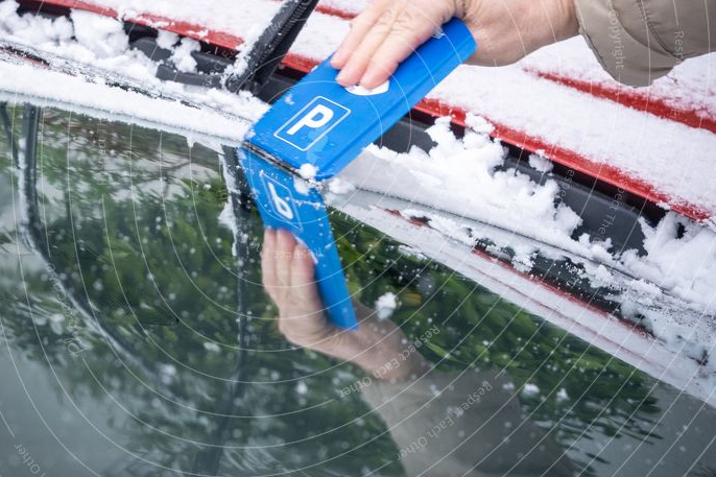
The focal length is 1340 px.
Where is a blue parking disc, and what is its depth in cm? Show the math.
Location: (353, 111)
Edges: (267, 152), (474, 42)
Size in pixels = sqrt((474 - 267)**2 + (152 - 42)**2) = 234 px
Actual size ~ 14.2 cm
Distance from the camera = focal length * actual size / size in pixels = 1340 * 14.2 / 234 = 81.3 cm
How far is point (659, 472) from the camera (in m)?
0.608
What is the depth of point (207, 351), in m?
0.636
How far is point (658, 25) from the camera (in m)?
0.848
